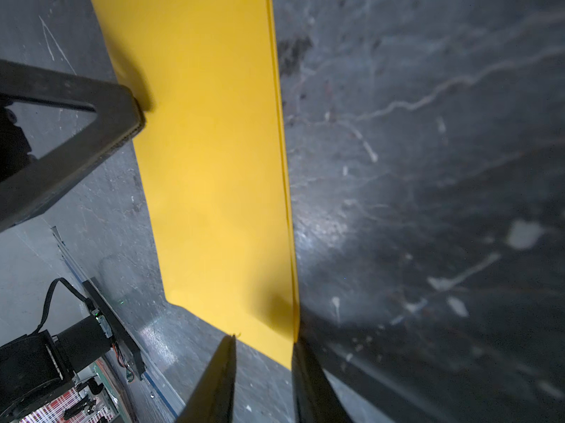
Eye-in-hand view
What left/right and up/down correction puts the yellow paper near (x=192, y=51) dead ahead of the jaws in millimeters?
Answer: Left 23 millimeters and up 97 millimeters
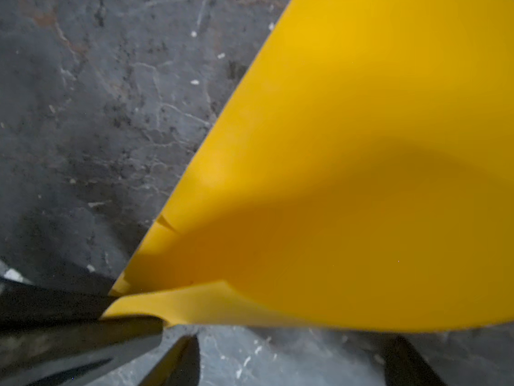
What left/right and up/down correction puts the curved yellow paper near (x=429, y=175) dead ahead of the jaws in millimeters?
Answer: Right 36 millimeters and up 52 millimeters
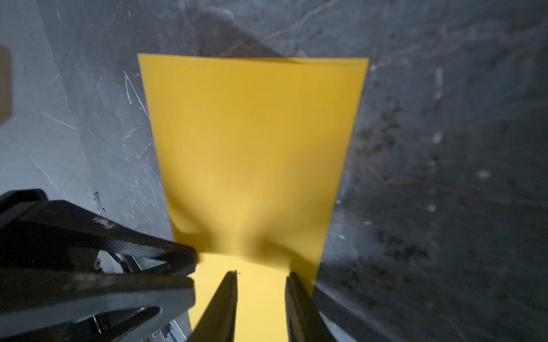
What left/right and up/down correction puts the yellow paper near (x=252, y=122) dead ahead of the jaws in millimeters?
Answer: Left 3 millimeters and up 70 millimeters
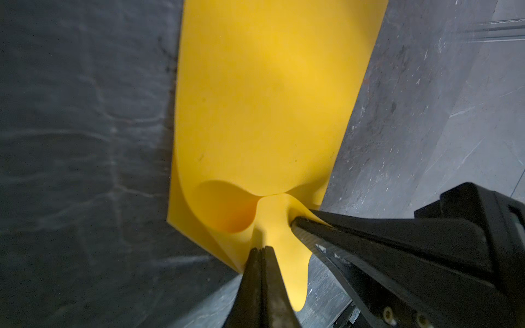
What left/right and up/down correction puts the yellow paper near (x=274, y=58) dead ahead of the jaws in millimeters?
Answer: Right 5 millimeters and up 87 millimeters
